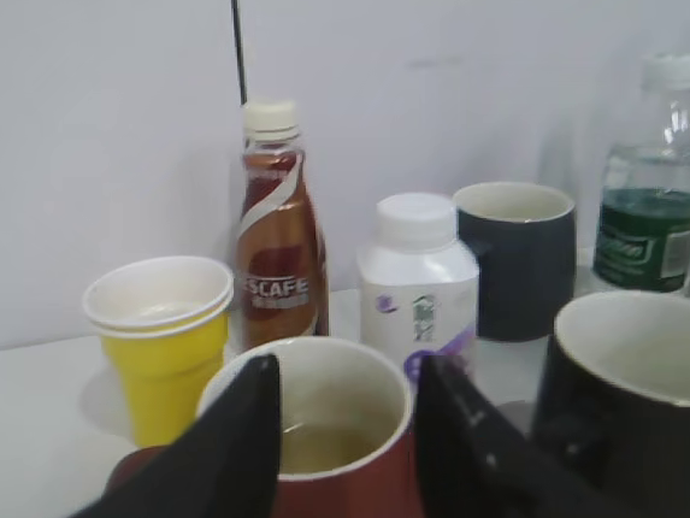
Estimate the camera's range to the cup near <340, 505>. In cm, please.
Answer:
18.1 centimetres.
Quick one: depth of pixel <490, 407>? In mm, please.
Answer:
96 millimetres.
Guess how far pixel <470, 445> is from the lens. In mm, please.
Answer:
85 millimetres.
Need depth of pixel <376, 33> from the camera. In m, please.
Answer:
0.404 metres.
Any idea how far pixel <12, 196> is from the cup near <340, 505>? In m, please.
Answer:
0.302 metres.
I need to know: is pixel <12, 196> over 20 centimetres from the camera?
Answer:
Yes.
